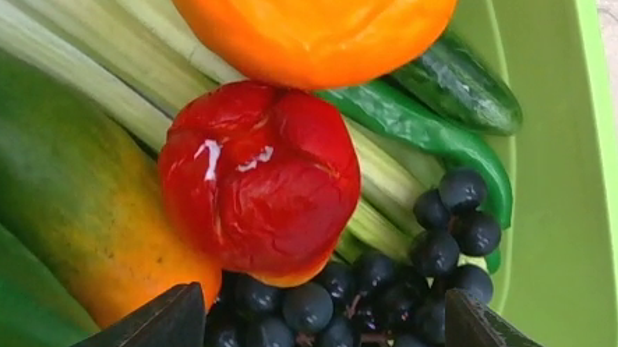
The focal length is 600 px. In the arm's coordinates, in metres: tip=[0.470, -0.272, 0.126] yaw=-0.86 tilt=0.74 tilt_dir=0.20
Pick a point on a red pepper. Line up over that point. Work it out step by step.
Red pepper: pixel (260, 169)
Where the gripper would land: (289, 269)
Gap right in the image ≈ -0.008 m
Gap up in the image ≈ 0.029 m
Image right, in the arm's axes = (cos(yaw), sin(yaw)) = (cos(-0.86), sin(-0.86)) = (0.652, -0.758)
Image up, in the arm's axes = (-sin(yaw), cos(yaw)) = (0.758, 0.652)
Move = gap right × image right + gap up × image up = -0.008 × (0.652, -0.758) + 0.029 × (0.758, 0.652) = (0.017, 0.025) m
Target = tip + move = (0.470, -0.272) + (0.017, 0.025) = (0.487, -0.247) m
Distance to move = √(0.017² + 0.025²) = 0.030 m
Lined up already (within 0.02 m)? 0.030 ≥ 0.02, so no
